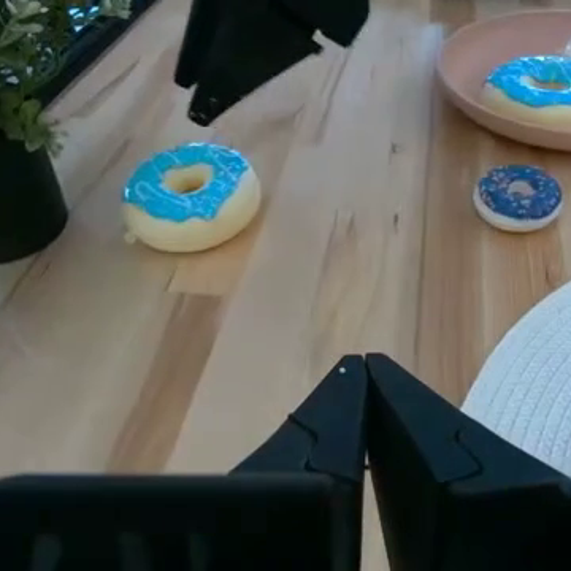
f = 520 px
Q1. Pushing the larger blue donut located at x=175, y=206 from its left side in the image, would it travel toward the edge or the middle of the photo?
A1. the middle

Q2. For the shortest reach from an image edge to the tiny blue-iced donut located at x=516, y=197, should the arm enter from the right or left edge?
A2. right

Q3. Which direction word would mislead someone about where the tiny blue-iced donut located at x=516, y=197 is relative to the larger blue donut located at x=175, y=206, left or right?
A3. left

